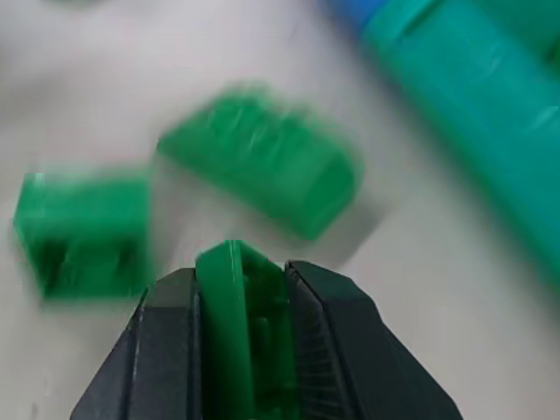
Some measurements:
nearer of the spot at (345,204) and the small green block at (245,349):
the small green block at (245,349)
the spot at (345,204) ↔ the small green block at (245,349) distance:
99 millimetres
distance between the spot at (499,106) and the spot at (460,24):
30 millimetres
